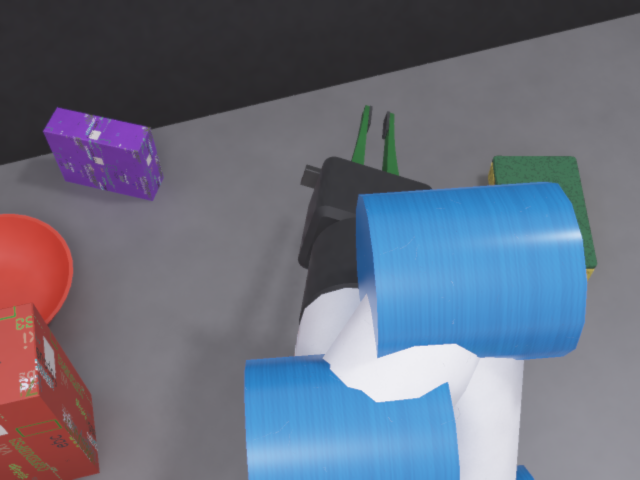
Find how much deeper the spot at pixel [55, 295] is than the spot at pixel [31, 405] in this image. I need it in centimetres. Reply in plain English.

The depth of the spot at pixel [55, 295] exceeds that of the spot at pixel [31, 405] by 18.8 centimetres.

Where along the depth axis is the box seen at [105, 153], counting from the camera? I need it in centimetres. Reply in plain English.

Seen from the camera, the box seen at [105, 153] lies at a depth of 68.4 centimetres.

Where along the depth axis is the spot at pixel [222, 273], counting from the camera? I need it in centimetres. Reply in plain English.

The estimated depth of the spot at pixel [222, 273] from the camera is 68.9 centimetres.

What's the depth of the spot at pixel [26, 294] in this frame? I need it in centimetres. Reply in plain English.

Looking through the camera, the spot at pixel [26, 294] is about 67.4 centimetres away.

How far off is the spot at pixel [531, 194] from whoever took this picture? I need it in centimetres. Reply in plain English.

Relative to the camera, the spot at pixel [531, 194] sits at a depth of 34.1 centimetres.

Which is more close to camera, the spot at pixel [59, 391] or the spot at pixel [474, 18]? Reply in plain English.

In the depth comparison of the spot at pixel [59, 391] and the spot at pixel [474, 18], the closer one is the spot at pixel [59, 391].

